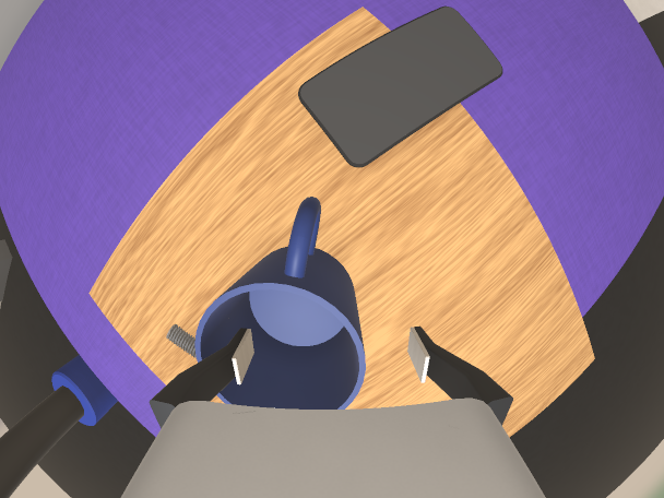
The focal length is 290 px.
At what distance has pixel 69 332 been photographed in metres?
0.235

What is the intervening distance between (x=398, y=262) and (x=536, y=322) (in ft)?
0.509

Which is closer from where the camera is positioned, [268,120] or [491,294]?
[268,120]

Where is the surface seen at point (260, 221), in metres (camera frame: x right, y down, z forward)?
(-0.052, -0.020, 0.206)

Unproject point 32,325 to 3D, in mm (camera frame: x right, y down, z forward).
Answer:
(-1688, 443, 952)

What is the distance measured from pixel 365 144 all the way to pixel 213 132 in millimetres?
114

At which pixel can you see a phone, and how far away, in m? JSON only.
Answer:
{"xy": [399, 84], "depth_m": 0.178}

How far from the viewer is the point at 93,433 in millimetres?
1077

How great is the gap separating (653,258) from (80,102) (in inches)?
78.89

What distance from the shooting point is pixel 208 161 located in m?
0.198

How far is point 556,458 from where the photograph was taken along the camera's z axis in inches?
40.97

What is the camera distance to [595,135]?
183mm

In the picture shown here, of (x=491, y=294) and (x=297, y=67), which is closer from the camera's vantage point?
(x=297, y=67)

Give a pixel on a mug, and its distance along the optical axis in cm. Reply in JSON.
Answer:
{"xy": [292, 327], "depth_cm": 21.7}

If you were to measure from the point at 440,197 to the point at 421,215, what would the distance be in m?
0.021

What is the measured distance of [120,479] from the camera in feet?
3.847

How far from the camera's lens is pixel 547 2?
157 millimetres

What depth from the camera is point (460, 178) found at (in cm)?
19.7

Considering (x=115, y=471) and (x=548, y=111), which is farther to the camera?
(x=115, y=471)
